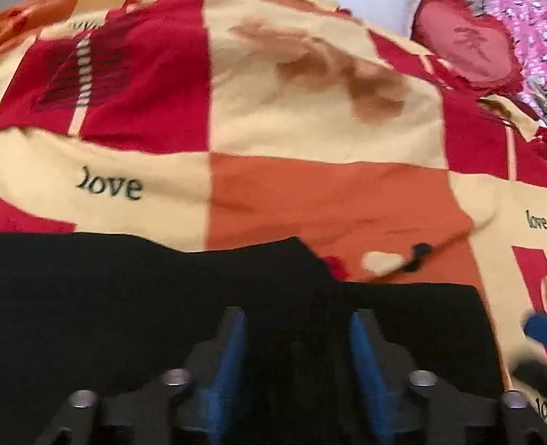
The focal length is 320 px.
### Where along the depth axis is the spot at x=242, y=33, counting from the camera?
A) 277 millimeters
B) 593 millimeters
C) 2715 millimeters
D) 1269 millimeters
A

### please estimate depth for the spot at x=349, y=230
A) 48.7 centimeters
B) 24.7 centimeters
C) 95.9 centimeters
B

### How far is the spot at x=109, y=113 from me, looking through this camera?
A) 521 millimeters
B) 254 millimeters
B

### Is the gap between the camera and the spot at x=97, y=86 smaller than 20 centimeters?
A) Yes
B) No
B

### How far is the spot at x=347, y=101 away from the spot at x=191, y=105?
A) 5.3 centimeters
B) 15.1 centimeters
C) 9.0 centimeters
B

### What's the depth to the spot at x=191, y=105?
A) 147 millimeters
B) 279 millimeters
B

